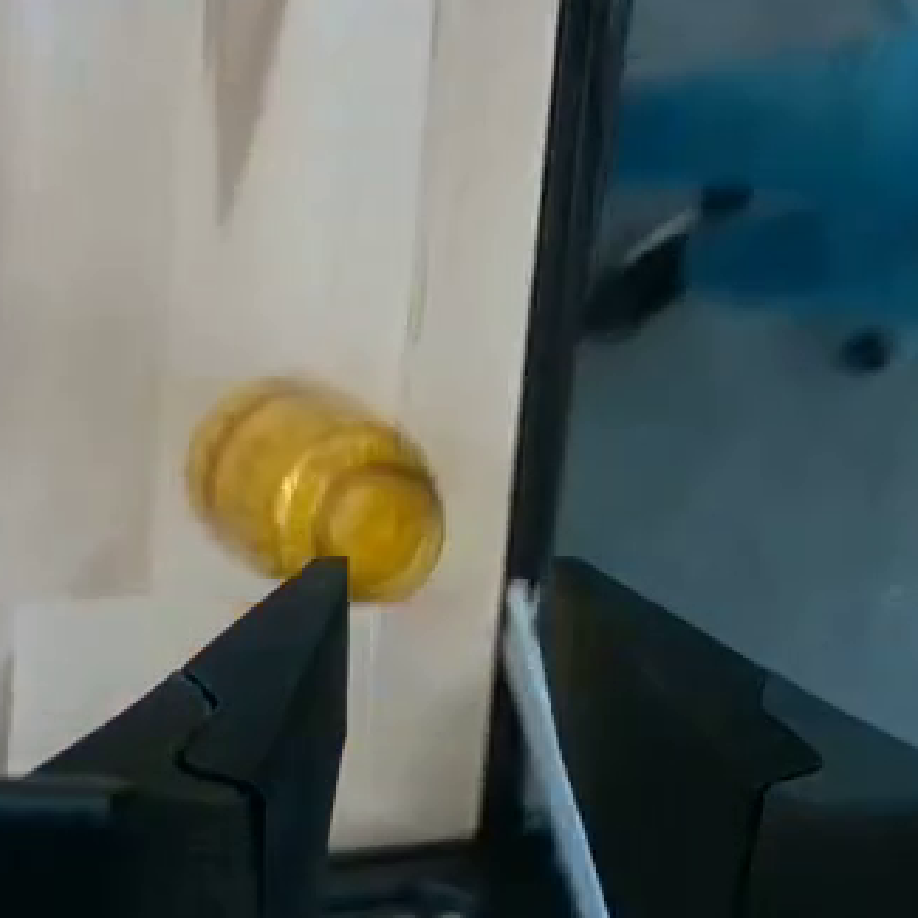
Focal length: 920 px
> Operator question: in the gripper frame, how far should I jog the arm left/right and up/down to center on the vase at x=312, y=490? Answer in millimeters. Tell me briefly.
It's 28 mm to the left and 41 mm down.
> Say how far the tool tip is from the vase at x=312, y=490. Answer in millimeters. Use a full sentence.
Distance from the claw tips to the vase at x=312, y=490 is estimated at 140 mm.
